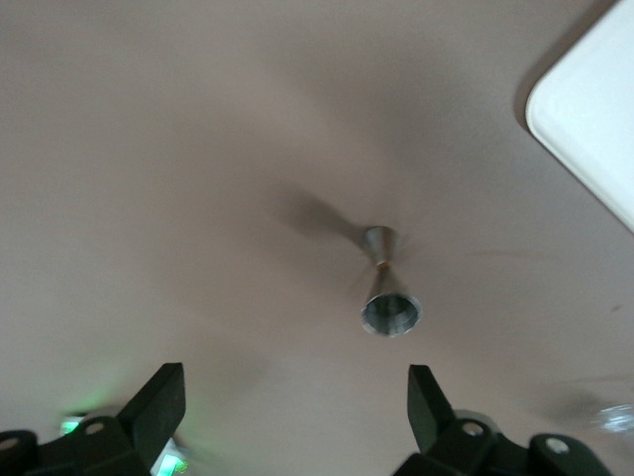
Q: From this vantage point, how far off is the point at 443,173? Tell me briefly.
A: 0.371 meters.
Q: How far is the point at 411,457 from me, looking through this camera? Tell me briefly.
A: It's roughly 0.087 meters from the lens.
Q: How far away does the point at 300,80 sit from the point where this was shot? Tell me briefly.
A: The depth is 0.327 meters.
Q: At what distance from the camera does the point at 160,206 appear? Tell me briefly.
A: Its depth is about 0.397 meters.
